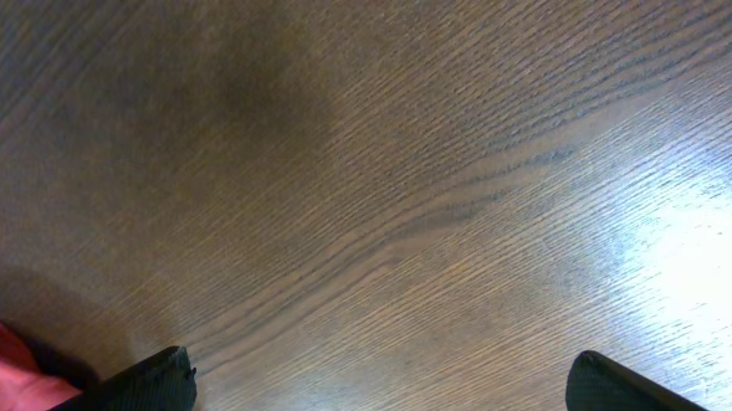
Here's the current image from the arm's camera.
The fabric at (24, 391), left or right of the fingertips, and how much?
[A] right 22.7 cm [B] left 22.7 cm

[B]

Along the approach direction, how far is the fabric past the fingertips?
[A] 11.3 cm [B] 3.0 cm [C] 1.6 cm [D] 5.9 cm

[A]

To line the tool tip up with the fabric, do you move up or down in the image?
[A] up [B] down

[B]

